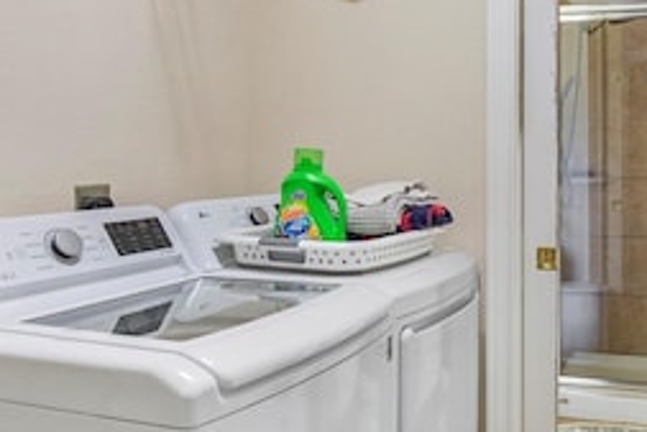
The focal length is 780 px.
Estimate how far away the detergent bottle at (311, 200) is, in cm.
193.2
